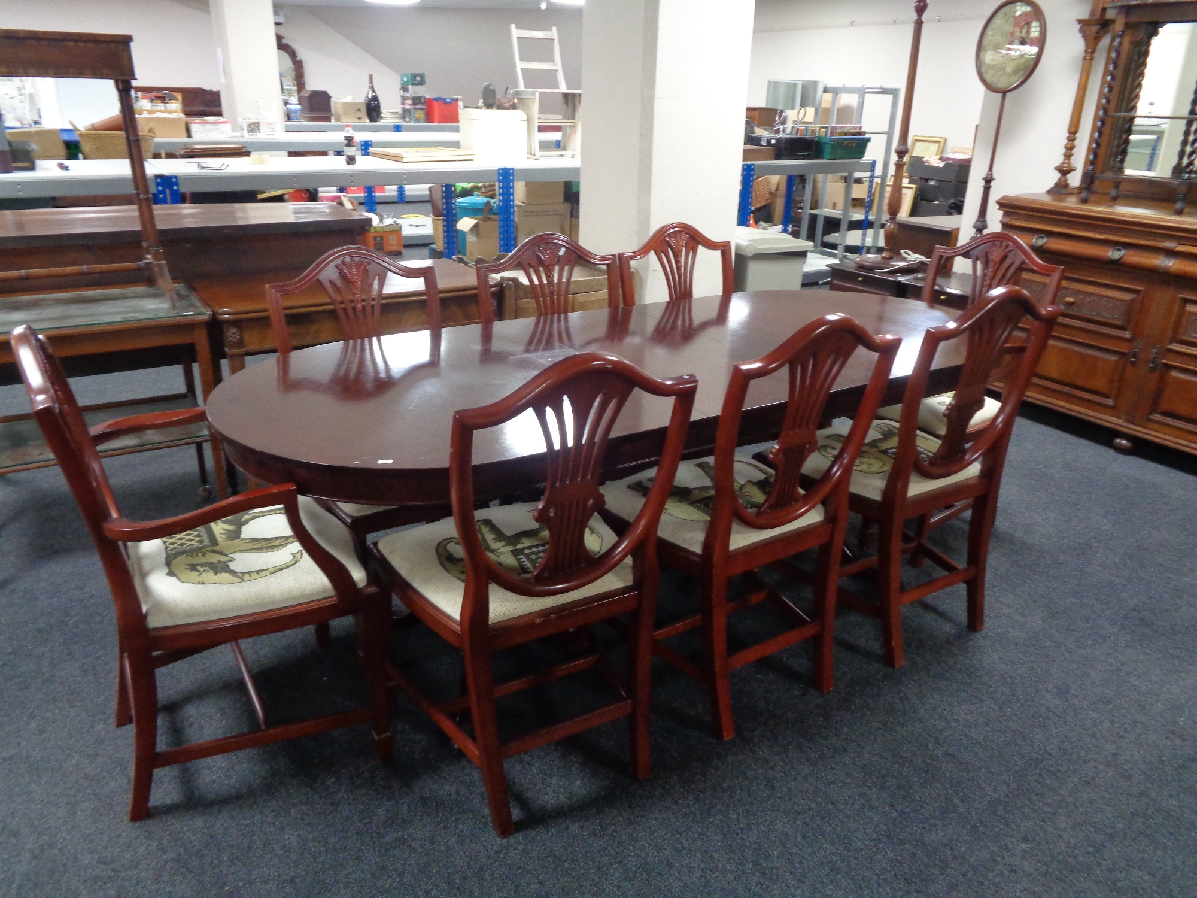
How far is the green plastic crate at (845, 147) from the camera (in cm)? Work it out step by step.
Opposite edges: (814, 147), (866, 147)
True span ≈ 34.8 cm
Span in the image = 866 - 814 = 52 px
Focal length ≈ 830 px
Distance from the camera = focal length × true span / span in the image = 830 × 34.8 / 52 = 555.5 cm
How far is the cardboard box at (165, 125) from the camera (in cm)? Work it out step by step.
Opposite edges: (137, 125), (186, 125)
True span ≈ 35.7 cm
Span in the image = 186 - 137 = 49 px
Distance from the camera = focal length × true span / span in the image = 830 × 35.7 / 49 = 604.7 cm
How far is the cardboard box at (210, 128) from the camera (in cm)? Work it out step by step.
Opposite edges: (187, 127), (231, 127)
True span ≈ 32.0 cm
Span in the image = 231 - 187 = 44 px
Distance from the camera = focal length × true span / span in the image = 830 × 32.0 / 44 = 603.6 cm
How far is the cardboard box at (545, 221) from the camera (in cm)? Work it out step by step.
Opposite edges: (515, 221), (570, 221)
True span ≈ 38.7 cm
Span in the image = 570 - 515 = 55 px
Distance from the camera = focal length × true span / span in the image = 830 × 38.7 / 55 = 584.0 cm
